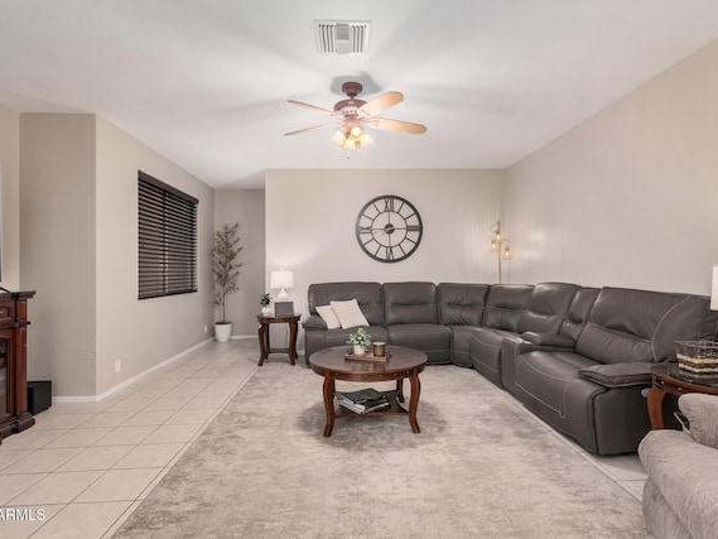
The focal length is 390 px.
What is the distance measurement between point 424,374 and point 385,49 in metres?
3.25

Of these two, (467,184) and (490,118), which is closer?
(490,118)

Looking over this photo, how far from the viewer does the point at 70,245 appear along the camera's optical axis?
350 centimetres

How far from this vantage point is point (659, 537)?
1514mm

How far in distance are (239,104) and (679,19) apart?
10.1ft

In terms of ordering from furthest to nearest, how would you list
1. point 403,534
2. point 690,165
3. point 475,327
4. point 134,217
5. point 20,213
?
point 475,327, point 134,217, point 20,213, point 690,165, point 403,534

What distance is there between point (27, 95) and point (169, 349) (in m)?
3.04

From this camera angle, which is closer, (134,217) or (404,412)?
(404,412)

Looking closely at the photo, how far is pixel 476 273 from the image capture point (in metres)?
5.76

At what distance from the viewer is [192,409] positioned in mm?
3298

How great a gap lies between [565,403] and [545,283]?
192 cm

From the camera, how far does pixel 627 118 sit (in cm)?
323

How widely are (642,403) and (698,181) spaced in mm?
1531

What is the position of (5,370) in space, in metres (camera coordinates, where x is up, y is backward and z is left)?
(-0.74, -2.85, 2.58)

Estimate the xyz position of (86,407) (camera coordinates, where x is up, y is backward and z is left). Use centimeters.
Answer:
(-120, -340, 237)

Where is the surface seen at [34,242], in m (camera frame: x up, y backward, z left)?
(0.24, -3.48, 2.89)

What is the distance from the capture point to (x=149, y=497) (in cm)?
201

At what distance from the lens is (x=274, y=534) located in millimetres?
1715

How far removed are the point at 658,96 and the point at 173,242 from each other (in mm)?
5323

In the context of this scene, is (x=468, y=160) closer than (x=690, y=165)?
No

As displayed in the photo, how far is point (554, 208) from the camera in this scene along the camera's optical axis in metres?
4.41

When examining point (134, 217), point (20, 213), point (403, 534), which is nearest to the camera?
point (403, 534)

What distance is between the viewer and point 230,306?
22.1 ft
